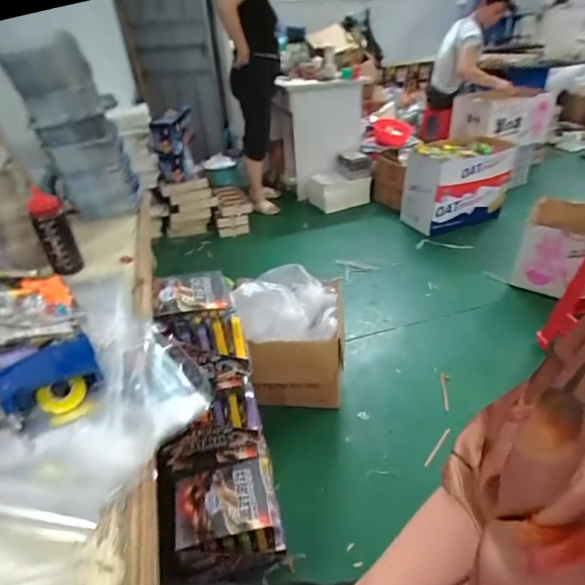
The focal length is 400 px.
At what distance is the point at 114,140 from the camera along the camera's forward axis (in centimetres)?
108.7

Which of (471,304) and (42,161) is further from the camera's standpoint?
(471,304)

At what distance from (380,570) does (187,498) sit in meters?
0.661

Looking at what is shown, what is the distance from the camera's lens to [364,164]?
249.6 centimetres

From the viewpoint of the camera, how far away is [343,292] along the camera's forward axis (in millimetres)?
1847

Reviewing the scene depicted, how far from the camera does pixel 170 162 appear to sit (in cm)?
214.4

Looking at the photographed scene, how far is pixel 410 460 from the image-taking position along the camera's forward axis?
117.1cm

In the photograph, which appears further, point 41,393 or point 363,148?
point 363,148

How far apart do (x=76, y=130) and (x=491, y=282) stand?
5.338 feet

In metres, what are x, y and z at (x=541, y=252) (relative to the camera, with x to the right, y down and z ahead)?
(0.991, -0.157, 1.600)

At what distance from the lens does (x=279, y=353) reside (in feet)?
3.797

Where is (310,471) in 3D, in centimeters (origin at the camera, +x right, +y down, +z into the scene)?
(5.3, 51.1, 114.7)

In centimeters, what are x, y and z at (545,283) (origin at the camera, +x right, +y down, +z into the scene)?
(106.9, -3.7, 170.0)

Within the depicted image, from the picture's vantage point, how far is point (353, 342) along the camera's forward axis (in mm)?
1553

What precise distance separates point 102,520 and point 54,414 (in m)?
0.192

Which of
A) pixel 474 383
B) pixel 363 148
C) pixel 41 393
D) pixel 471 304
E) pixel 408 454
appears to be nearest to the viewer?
pixel 41 393

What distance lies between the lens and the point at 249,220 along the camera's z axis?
2422 mm

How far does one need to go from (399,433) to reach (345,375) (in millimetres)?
247

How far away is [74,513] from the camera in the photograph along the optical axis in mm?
413

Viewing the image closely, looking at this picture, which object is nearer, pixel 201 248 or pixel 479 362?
pixel 479 362

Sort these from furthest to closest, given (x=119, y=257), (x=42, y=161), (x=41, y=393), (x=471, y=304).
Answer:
(x=471, y=304) → (x=42, y=161) → (x=119, y=257) → (x=41, y=393)

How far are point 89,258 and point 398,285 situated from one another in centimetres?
132.9

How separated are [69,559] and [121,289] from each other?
510 mm
